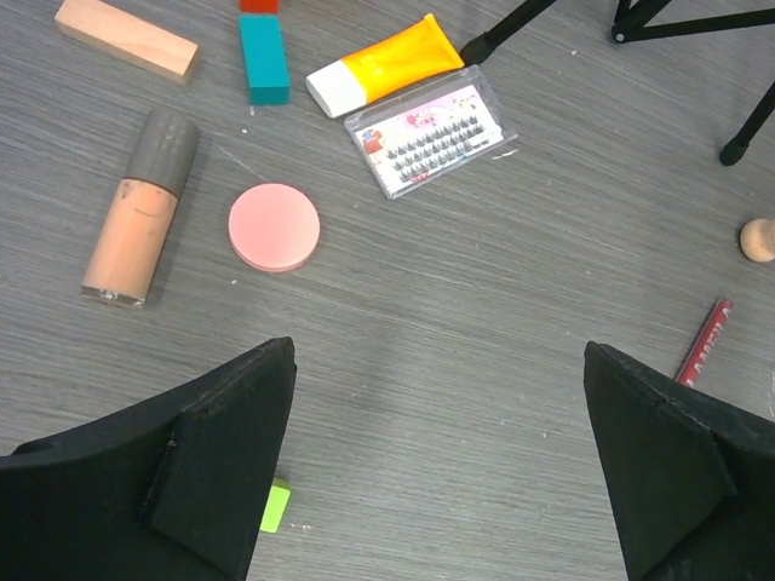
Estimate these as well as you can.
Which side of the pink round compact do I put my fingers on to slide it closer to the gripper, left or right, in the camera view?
Left
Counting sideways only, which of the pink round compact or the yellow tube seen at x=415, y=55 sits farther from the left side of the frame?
The yellow tube
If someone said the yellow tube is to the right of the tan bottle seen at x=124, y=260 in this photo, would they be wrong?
No
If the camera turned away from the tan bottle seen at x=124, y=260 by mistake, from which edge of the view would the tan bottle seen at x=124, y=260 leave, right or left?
Left
